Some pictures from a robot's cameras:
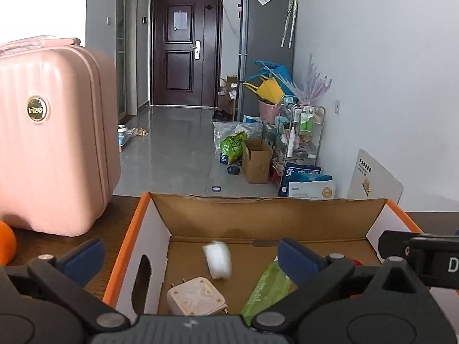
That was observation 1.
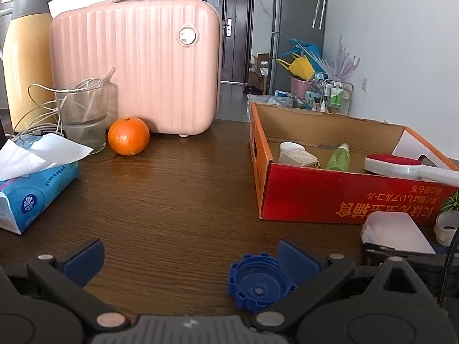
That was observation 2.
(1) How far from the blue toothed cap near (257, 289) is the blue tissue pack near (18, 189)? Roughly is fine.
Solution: 25 centimeters
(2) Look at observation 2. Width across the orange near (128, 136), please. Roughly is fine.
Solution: 6 centimeters
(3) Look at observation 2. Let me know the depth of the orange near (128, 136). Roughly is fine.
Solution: 39 centimeters
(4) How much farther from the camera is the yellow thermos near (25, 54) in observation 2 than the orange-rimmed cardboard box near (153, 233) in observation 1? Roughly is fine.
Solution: 14 centimeters
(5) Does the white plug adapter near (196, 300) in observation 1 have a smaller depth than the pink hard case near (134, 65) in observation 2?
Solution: yep
